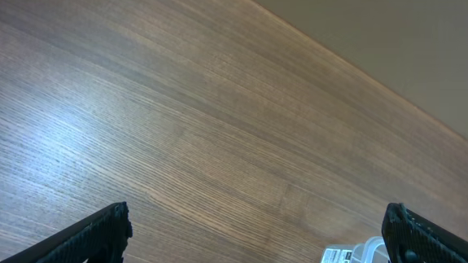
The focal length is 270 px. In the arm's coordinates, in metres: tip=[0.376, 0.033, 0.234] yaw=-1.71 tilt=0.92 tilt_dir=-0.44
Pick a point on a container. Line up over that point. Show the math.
Container: pixel (365, 256)
Going straight down, the gripper lands at: (180, 229)
Error right in the image ≈ 0.182 m
Error up in the image ≈ -0.025 m
Image right, in the arm's axes = (cos(yaw), sin(yaw)) = (cos(-1.71), sin(-1.71)) = (-0.139, -0.990)
Image up, in the arm's axes = (-sin(yaw), cos(yaw)) = (0.990, -0.139)
Move = error right × image right + error up × image up = 0.182 × (-0.139, -0.990) + (-0.025) × (0.990, -0.139) = (-0.050, -0.177) m
Goal = tip + move = (0.376, 0.033) + (-0.050, -0.177) = (0.326, -0.144) m
Distance to move = √((-0.050)² + (-0.177)²) = 0.184 m
Lined up already (within 0.02 m)? 0.184 ≥ 0.02, so no
